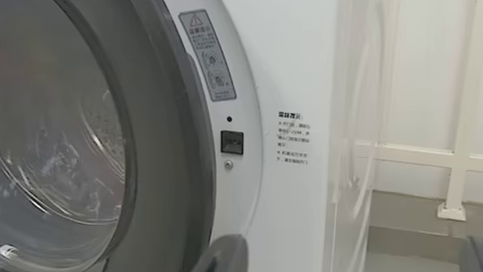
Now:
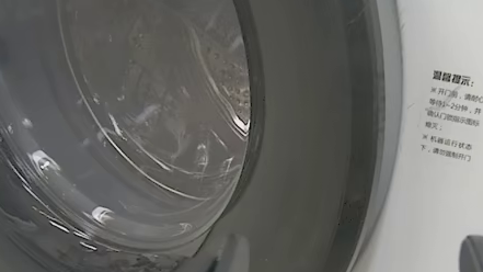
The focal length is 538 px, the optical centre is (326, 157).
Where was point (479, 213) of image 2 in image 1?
[306, 192]
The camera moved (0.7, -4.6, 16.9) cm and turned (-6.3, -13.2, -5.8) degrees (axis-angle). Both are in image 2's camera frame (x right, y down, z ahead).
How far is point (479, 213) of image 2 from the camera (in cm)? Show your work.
Same point in image 1: (306, 192)
Lens distortion: small
With the camera's turn undone = (306, 192) rotated by (6.3, 13.2, 5.8) degrees = (431, 137)
Parallax in y = 137 − 213 = -76 px
Pixels from centre = 137 − 157 = -20 px
Depth = (focal length × move down − pixels from centre × move ahead) / parallax = (538 × (-4.6) − (-20) × 16.9) / (-76) = (-2474.8 − (-338)) / (-76) = -2136.8 / (-76) = 28.1 cm
